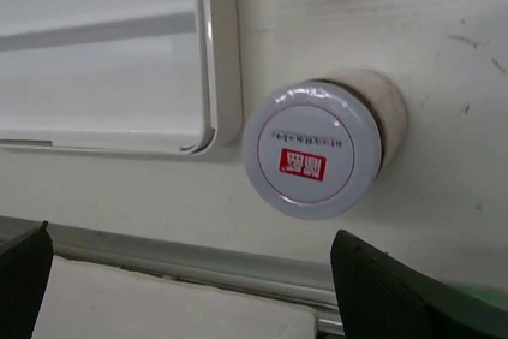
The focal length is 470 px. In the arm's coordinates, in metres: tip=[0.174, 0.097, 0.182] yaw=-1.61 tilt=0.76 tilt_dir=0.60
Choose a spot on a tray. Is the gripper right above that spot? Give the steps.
Tray: at (78, 34)
Spot straight below the gripper: (282, 177)
Offset right in the picture ≈ -0.205 m
Offset up in the picture ≈ 0.063 m
Picture right, in the arm's axes = (cos(yaw), sin(yaw)) = (cos(-1.61), sin(-1.61)) = (-0.039, -0.999)
Picture up, in the arm's axes = (-sin(yaw), cos(yaw)) = (0.999, -0.039)
Move = offset right · picture right + offset up · picture up = -0.205 · (-0.039, -0.999) + 0.063 · (0.999, -0.039) = (0.071, 0.202) m
Goal = tip + move = (0.174, 0.097) + (0.071, 0.202) = (0.245, 0.299) m
Distance to move = √(0.071² + 0.202²) = 0.214 m
Lined up (within 0.02 m)? 0.214 ≥ 0.02, so no
